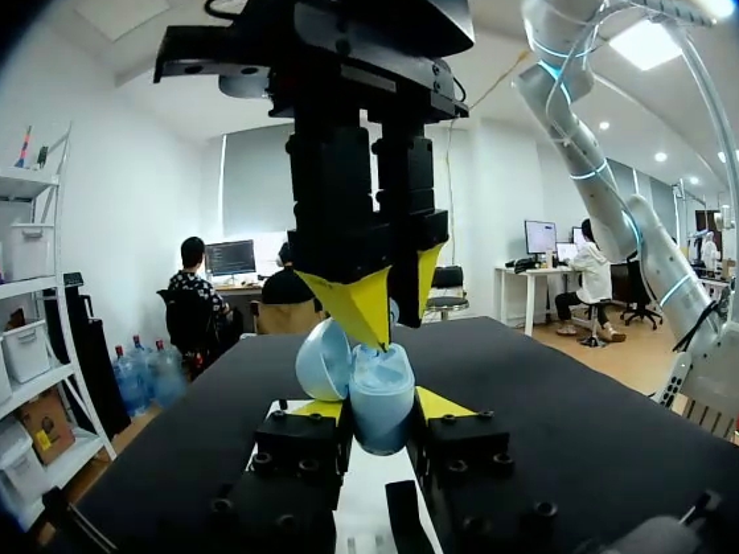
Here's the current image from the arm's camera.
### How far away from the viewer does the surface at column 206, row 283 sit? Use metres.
1.74 m.

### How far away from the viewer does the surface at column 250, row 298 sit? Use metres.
2.31 m.

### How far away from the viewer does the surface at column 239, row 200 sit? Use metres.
2.77 m.

